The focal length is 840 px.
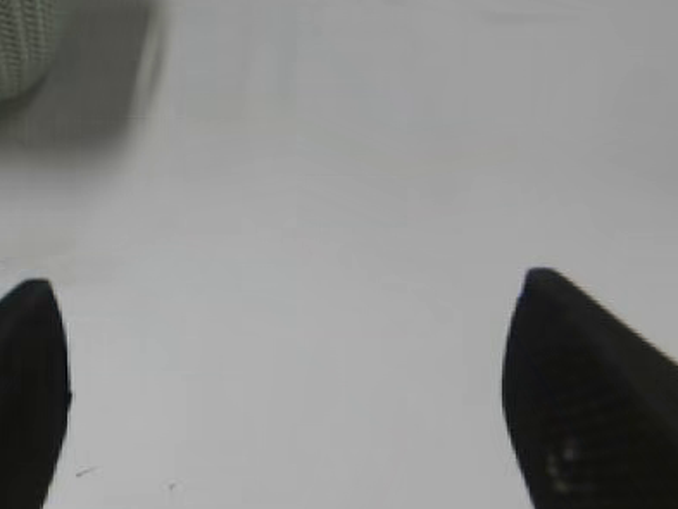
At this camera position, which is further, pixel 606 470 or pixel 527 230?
pixel 527 230

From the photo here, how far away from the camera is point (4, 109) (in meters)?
0.400

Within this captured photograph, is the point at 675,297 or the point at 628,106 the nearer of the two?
the point at 675,297

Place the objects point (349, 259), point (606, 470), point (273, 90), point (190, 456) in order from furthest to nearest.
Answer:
point (273, 90), point (349, 259), point (190, 456), point (606, 470)

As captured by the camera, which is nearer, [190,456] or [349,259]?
[190,456]

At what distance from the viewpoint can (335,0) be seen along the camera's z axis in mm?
466

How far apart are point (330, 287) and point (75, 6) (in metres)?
0.215

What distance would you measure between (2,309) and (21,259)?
26.7cm

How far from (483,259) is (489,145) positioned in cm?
6.7

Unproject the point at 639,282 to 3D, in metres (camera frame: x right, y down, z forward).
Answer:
(0.132, 0.011, 0.386)

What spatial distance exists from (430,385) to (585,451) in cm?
25.0

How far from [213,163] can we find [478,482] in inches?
7.13

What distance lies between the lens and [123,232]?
37.0 centimetres

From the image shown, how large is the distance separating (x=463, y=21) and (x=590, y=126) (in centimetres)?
9.3

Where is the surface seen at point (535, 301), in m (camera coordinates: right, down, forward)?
(0.025, 0.006, 0.111)

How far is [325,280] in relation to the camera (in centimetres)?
36.8

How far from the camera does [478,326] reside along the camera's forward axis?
0.364 meters

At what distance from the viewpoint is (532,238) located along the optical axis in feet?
1.286

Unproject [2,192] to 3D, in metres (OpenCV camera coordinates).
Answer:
(-0.151, -0.028, 0.374)

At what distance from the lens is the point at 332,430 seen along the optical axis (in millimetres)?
333

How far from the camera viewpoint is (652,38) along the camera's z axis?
18.68 inches

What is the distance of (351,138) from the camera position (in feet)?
1.354

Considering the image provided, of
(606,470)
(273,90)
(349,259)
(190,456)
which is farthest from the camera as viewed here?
(273,90)
